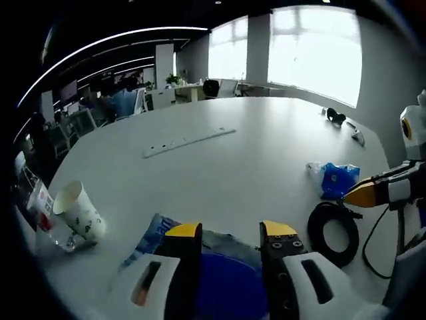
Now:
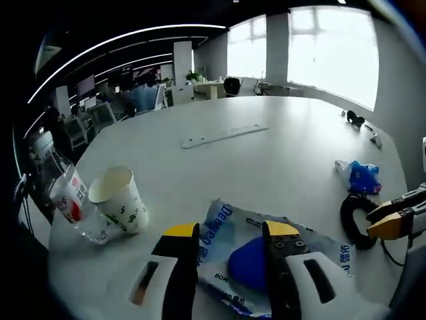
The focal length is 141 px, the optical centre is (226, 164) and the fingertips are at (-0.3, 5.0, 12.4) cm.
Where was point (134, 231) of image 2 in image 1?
[93, 240]
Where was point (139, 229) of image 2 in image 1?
[97, 238]
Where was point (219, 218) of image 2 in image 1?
[159, 232]
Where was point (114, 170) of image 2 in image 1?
[71, 184]
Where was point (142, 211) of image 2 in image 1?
[97, 221]
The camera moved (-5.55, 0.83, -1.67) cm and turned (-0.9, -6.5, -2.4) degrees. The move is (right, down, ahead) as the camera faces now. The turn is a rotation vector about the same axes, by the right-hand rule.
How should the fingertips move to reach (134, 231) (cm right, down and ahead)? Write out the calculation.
Same point in image 1: (93, 240)
Lens distortion: too large to triangulate
Depth by eye: about 15.0 cm
Right of the camera: about -12.8 cm
Down from the camera: about 9.3 cm
Offset = (right, down, depth) - fingertips = (-12.8, 9.3, 15.0) - (-0.3, 5.0, 12.4) = (-12.5, 4.3, 2.6) cm
Is that point where the fingertips would close? no
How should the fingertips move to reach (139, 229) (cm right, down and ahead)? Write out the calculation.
Same point in image 1: (97, 238)
Lens distortion: too large to triangulate
Depth by eye: about 15.5 cm
Right of the camera: about -12.2 cm
Down from the camera: about 9.1 cm
Offset = (right, down, depth) - fingertips = (-12.2, 9.1, 15.5) - (-0.3, 5.0, 12.4) = (-11.9, 4.1, 3.1) cm
Is that point where the fingertips would close? no
